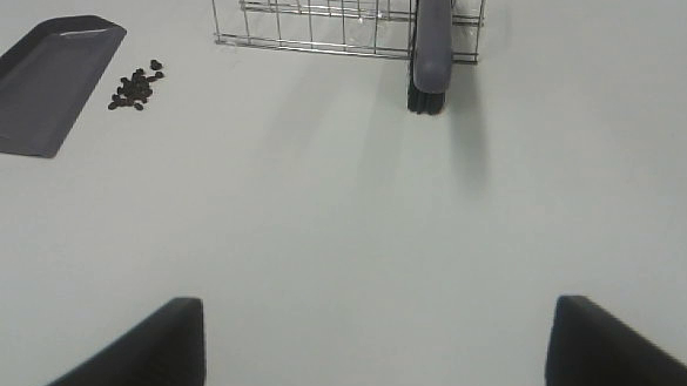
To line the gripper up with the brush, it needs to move 0.050 metres to the right.
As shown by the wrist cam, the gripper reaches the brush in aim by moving up.
